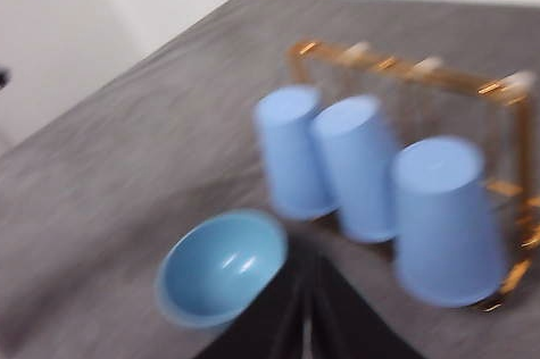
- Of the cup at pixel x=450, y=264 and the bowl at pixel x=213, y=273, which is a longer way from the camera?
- The bowl sits farther back.
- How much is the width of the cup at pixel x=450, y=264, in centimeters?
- Roughly 7 cm.
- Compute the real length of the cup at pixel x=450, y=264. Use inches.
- It comes to about 5 in.
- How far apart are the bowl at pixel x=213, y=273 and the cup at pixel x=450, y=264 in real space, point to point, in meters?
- About 0.25 m apart.
